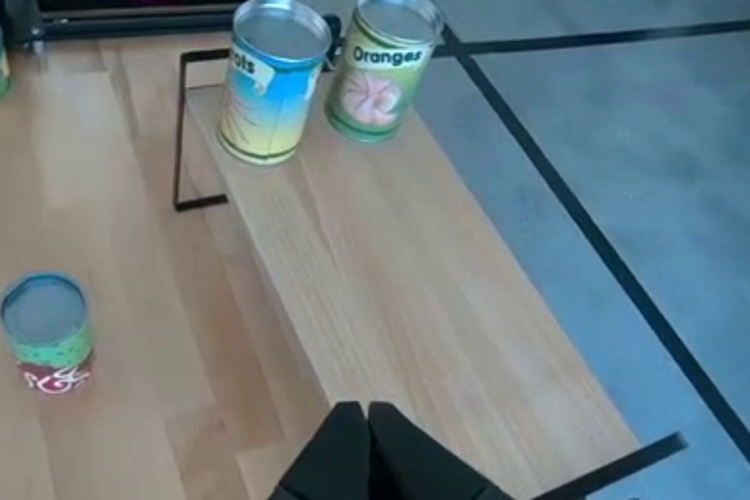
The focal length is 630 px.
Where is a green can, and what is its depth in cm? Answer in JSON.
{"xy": [398, 20], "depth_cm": 47.2}
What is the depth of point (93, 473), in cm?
48.6
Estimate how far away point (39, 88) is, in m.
0.683
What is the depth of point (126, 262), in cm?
59.0
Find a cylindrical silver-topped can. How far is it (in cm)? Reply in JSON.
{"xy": [281, 31], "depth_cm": 42.7}
